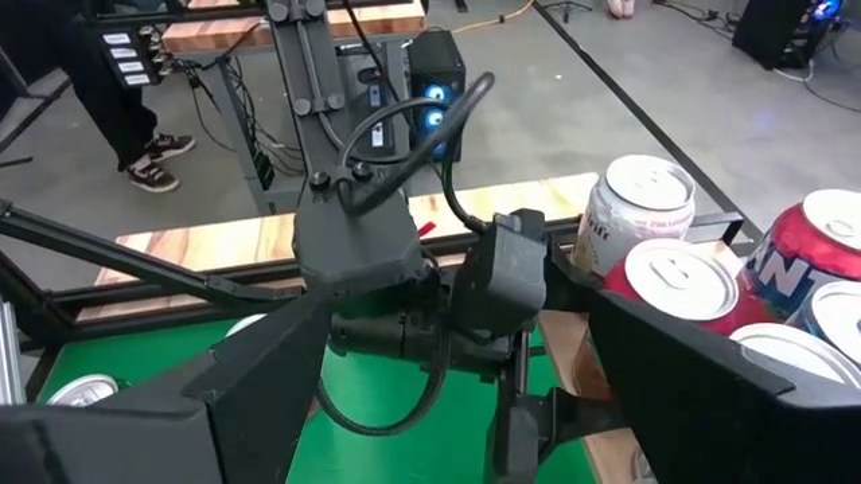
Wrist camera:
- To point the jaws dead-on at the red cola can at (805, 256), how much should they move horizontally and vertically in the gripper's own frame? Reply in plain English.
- The alignment correction needed for the red cola can at (805, 256) in the tool frame is 0.205 metres to the right and 0.041 metres down.
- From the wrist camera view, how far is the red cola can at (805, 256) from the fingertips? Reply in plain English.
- Measured from the fingertips, the red cola can at (805, 256) is 0.247 metres away.
